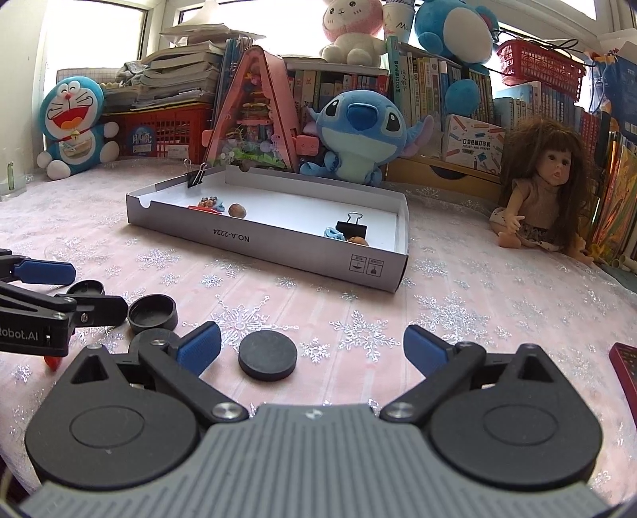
Question: In this picture, how far from the camera is the doll seen at (546,187)? Answer in cm. No need to be exact.
Answer: 37 centimetres

Question: What's the depth to the black disc seen at (268,355)? Answer in cm. No need to be exact.
Answer: 15 centimetres

Question: what is distance of the black cap seen at (152,313) to the camera
Answer in cm. No need to be exact.
Answer: 17 centimetres

Question: Find out if point (330,229) is farther than 60 centimetres from the camera
(yes/no)
Answer: no

Question: In this picture, how far from the camera is point (446,126)? Answer in cm. No need to be exact.
Answer: 50 centimetres

Question: what's the real distance the doll seen at (546,187) to the black disc seen at (268,355)
Answer in cm. No need to be exact.
Answer: 49 centimetres

Question: Compute the depth difference, point (517,207) minus point (538,320). Answer in cm. No need to be exact.
Answer: 19 centimetres

